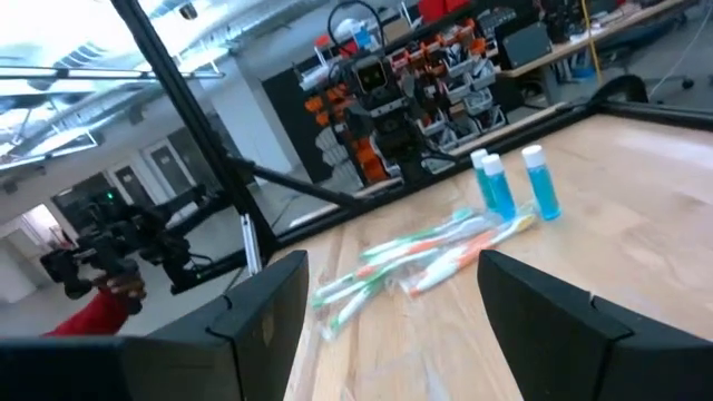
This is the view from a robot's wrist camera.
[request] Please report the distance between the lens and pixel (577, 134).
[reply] Pixel (577, 134) sits about 0.639 metres away.
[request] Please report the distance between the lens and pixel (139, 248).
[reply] Pixel (139, 248) sits about 0.766 metres away.
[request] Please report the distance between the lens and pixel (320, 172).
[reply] Pixel (320, 172) sits about 4.343 metres away.
